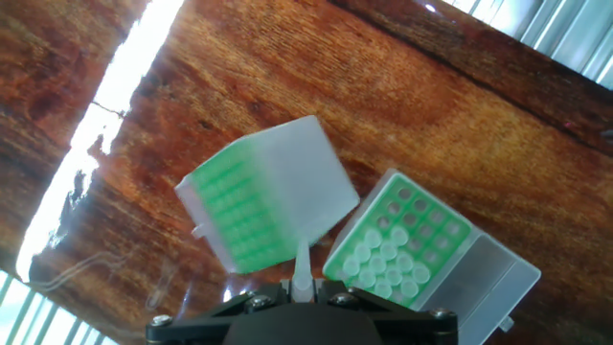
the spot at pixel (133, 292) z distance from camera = 23.4 inches
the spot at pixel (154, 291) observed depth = 23.2 inches
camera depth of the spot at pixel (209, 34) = 21.6 inches
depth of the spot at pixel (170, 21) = 21.8 inches
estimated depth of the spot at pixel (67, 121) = 23.1 inches
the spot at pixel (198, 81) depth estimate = 21.9 inches
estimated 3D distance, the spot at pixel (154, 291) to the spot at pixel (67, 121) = 10.2 inches
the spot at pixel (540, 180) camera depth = 20.2 inches
